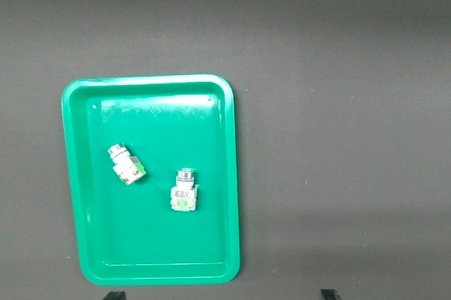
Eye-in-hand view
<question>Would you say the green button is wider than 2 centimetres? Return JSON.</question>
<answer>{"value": true}</answer>
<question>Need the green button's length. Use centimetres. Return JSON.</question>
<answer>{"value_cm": 6.6}</answer>
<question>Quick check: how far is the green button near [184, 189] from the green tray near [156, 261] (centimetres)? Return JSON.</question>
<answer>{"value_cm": 14.3}</answer>
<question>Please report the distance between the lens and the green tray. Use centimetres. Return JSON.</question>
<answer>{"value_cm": 56.6}</answer>
